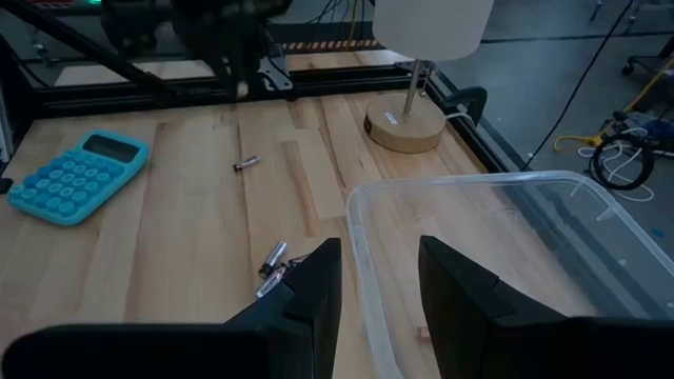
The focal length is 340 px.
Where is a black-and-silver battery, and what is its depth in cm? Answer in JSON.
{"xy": [279, 248], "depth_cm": 42.0}
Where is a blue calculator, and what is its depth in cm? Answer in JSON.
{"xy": [71, 185], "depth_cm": 45.2}
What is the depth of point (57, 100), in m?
0.60
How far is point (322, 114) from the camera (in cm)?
64.6
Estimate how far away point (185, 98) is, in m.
0.62
